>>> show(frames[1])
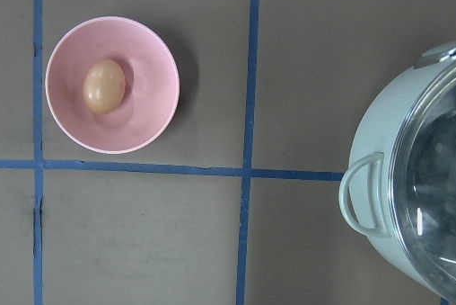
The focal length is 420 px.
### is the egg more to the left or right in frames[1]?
left

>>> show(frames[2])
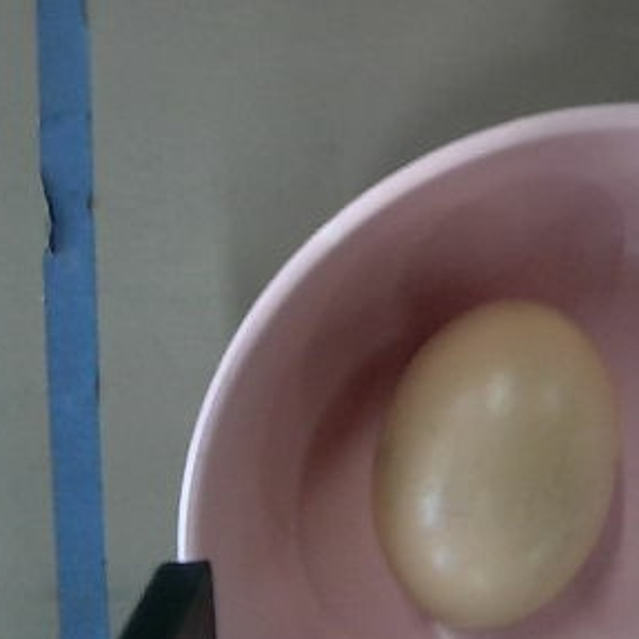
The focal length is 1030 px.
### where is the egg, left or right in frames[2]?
right

